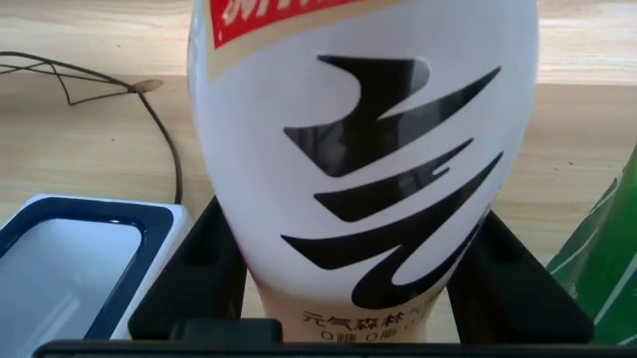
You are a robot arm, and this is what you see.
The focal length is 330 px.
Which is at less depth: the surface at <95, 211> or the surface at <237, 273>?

The surface at <237, 273>.

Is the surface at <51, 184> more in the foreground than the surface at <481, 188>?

No.

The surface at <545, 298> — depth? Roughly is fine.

About 7 centimeters.

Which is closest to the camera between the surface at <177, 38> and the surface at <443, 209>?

The surface at <443, 209>.

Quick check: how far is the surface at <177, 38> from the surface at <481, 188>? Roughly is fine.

About 43 centimeters.

